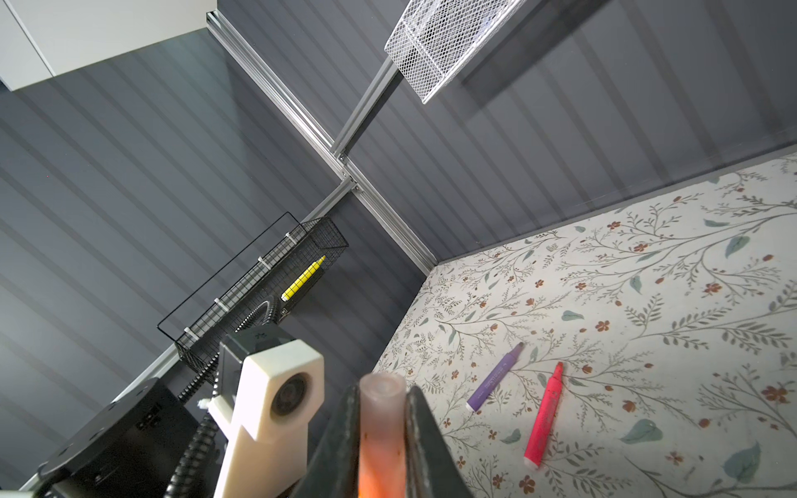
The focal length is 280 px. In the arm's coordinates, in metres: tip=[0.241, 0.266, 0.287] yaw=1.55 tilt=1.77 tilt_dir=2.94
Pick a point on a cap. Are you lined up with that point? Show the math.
Cap: pixel (382, 414)
Going straight down, the gripper lands: below the picture
Error right in the picture ≈ 0.006 m
Error up in the picture ≈ -0.015 m, ignoring height (the point only appears above the landing spot because of the viewpoint)
Picture right, in the arm's axes = (cos(yaw), sin(yaw)) = (cos(1.55), sin(1.55)) = (0.021, 1.000)
Picture up, in the arm's axes = (-sin(yaw), cos(yaw)) = (-1.000, 0.021)
Move = error right × picture right + error up × picture up = 0.006 × (0.021, 1.000) + (-0.015) × (-1.000, 0.021) = (0.015, 0.006) m
Target = tip + move = (0.241, 0.266) + (0.015, 0.006) = (0.256, 0.272) m
Distance to move = √(0.015² + 0.006²) = 0.016 m
Lined up (within 0.02 m)? 0.016 < 0.02, so yes
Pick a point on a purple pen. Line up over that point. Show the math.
Purple pen: pixel (496, 377)
Going straight down, the gripper lands: below the picture
Error right in the picture ≈ -0.004 m
Error up in the picture ≈ 0.282 m
Picture right, in the arm's axes = (cos(yaw), sin(yaw)) = (cos(1.55), sin(1.55)) = (0.021, 1.000)
Picture up, in the arm's axes = (-sin(yaw), cos(yaw)) = (-1.000, 0.021)
Move = error right × picture right + error up × picture up = -0.004 × (0.021, 1.000) + 0.282 × (-1.000, 0.021) = (-0.282, 0.002) m
Target = tip + move = (0.241, 0.266) + (-0.282, 0.002) = (-0.041, 0.268) m
Distance to move = √((-0.282)² + 0.002²) = 0.282 m
Lined up already (within 0.02 m)? 0.282 ≥ 0.02, so no
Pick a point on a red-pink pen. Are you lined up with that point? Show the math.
Red-pink pen: pixel (545, 414)
Going straight down, the gripper lands: below the picture
Error right in the picture ≈ 0.023 m
Error up in the picture ≈ 0.194 m
Picture right, in the arm's axes = (cos(yaw), sin(yaw)) = (cos(1.55), sin(1.55)) = (0.021, 1.000)
Picture up, in the arm's axes = (-sin(yaw), cos(yaw)) = (-1.000, 0.021)
Move = error right × picture right + error up × picture up = 0.023 × (0.021, 1.000) + 0.194 × (-1.000, 0.021) = (-0.194, 0.027) m
Target = tip + move = (0.241, 0.266) + (-0.194, 0.027) = (0.047, 0.293) m
Distance to move = √((-0.194)² + 0.027²) = 0.196 m
Lined up (within 0.02 m)? 0.196 ≥ 0.02, so no
